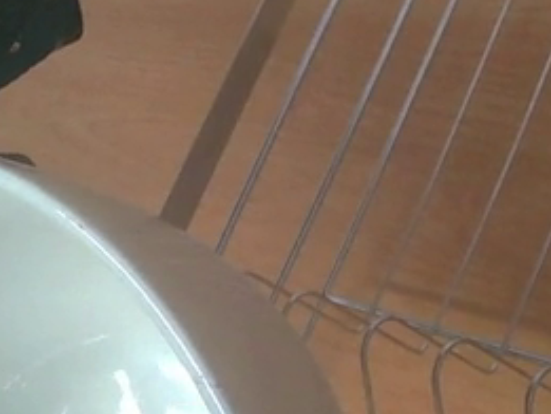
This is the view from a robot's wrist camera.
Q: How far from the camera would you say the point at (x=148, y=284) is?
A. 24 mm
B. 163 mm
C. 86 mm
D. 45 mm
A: C
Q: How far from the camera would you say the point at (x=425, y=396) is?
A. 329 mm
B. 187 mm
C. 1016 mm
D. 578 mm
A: A
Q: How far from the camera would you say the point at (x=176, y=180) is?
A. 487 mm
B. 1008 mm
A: A
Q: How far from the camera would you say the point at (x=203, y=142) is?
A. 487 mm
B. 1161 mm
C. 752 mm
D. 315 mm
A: A
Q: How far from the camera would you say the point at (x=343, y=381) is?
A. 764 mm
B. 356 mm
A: B
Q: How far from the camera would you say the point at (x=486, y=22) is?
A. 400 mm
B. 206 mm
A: A
